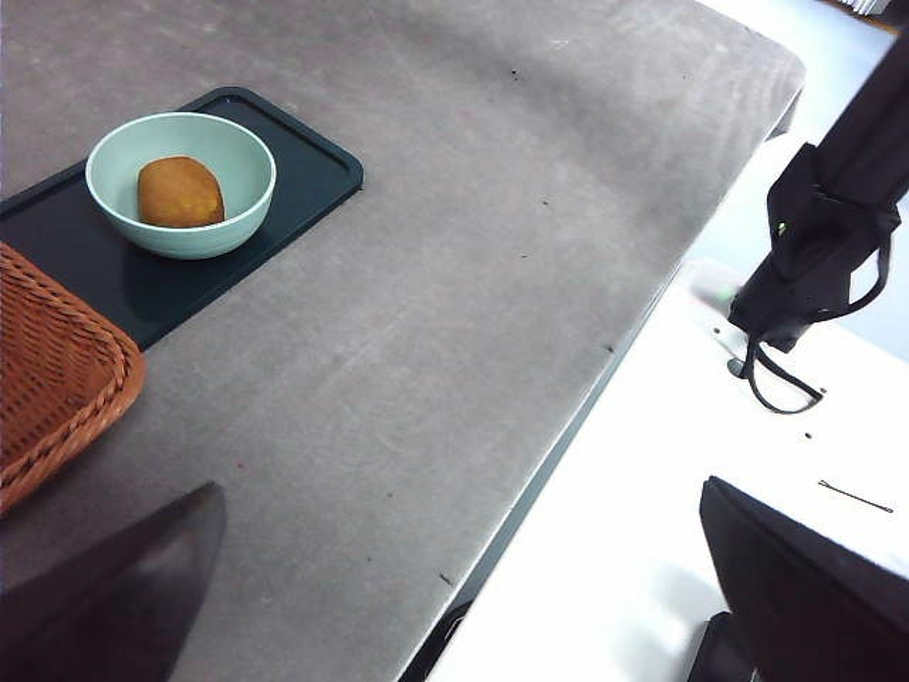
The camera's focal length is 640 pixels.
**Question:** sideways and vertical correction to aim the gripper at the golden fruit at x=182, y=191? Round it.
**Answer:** 20 cm left and 1 cm up

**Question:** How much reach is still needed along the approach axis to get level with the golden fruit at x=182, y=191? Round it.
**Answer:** around 35 cm

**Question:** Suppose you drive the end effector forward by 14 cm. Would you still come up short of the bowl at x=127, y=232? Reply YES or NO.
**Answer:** YES

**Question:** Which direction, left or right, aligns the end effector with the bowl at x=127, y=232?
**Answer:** left

